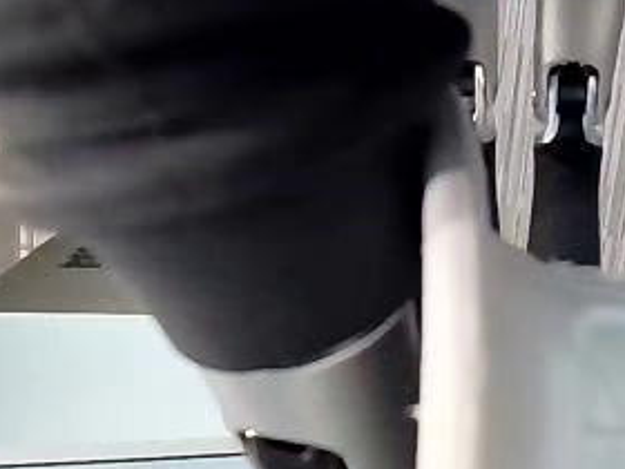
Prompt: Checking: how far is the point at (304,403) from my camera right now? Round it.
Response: 7 centimetres

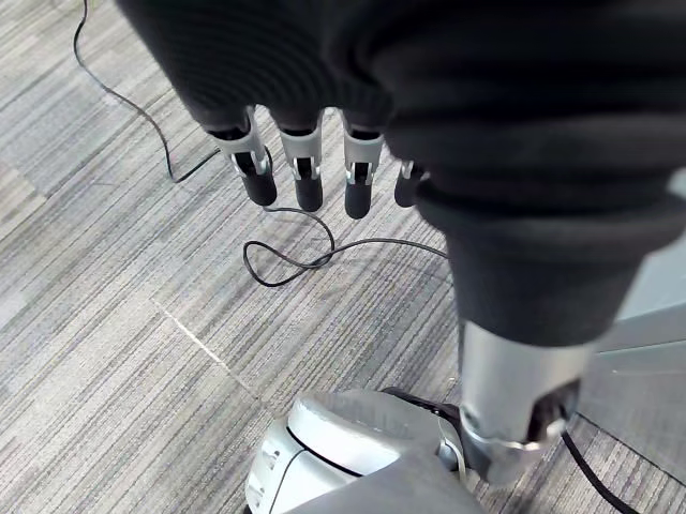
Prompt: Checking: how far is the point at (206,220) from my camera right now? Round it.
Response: 57 centimetres

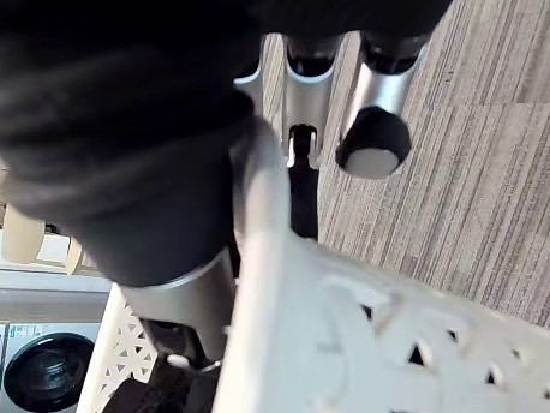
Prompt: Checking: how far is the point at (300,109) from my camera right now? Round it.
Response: 14 centimetres

